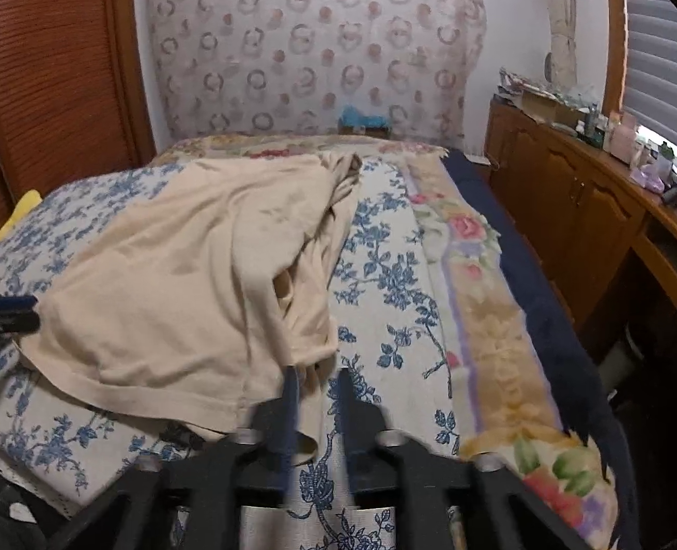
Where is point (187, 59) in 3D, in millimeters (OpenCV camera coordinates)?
(-1030, -1562, 1700)

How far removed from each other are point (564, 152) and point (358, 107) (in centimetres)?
135.5

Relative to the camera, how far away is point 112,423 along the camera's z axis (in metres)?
0.145

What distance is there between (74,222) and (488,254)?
87.2 centimetres

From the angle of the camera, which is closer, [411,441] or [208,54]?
[411,441]

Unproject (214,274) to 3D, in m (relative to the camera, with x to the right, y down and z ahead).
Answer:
(-0.090, -0.001, 0.220)

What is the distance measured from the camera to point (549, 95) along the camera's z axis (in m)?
1.152

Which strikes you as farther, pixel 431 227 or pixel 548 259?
pixel 548 259

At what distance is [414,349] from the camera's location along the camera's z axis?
7.90 inches

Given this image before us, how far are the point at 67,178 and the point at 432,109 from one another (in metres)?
2.100

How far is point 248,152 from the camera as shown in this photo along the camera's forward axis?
132.7 cm

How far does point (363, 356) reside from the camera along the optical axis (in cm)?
19.7

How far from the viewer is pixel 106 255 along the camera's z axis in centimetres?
23.5

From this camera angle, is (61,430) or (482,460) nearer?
(482,460)

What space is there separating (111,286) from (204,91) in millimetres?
2282

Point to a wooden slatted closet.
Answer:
(40, 80)

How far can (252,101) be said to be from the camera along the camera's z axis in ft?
6.361

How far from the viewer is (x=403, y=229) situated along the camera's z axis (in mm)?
310
